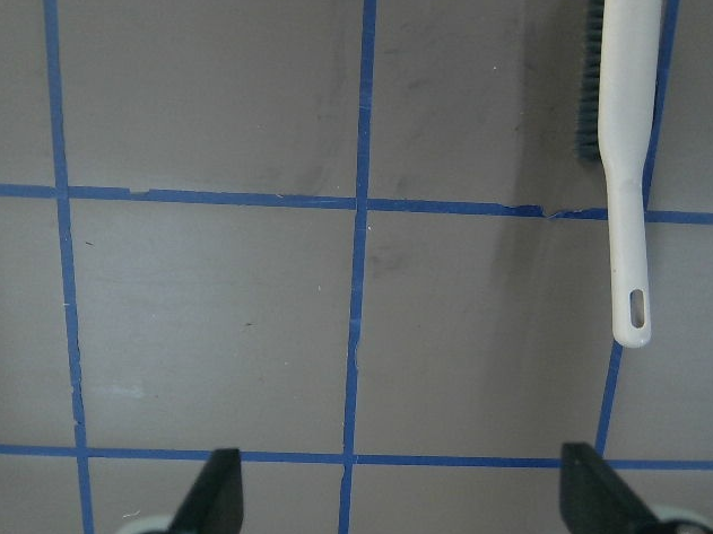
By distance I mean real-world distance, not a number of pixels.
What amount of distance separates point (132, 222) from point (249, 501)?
0.28 meters

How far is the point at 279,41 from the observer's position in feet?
1.32

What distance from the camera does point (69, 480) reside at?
1.604ft

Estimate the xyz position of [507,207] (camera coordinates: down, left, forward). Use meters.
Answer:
(-0.050, -0.126, 0.437)

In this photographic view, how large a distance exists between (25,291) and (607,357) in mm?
511

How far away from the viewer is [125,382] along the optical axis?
1.530 ft

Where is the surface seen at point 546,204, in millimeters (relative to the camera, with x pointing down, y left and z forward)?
(-52, -158, 437)

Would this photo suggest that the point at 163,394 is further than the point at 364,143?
Yes

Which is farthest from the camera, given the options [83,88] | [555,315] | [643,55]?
[555,315]

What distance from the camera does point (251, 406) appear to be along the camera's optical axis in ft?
1.56

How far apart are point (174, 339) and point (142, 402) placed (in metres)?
0.07

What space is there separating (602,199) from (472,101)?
0.451 feet

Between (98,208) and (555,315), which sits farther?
(555,315)

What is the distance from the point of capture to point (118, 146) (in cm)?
41.9

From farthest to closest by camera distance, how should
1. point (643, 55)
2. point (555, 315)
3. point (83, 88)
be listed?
point (555, 315) > point (83, 88) > point (643, 55)

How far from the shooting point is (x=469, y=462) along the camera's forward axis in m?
0.49

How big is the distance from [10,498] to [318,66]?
19.13 inches

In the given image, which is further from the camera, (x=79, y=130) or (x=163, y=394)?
(x=163, y=394)

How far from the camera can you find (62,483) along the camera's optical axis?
1.606 feet

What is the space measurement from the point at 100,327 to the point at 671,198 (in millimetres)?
499

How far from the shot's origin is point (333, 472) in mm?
493

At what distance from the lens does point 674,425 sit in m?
0.49

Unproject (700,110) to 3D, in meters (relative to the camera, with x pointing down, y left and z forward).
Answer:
(-0.127, -0.277, 0.421)
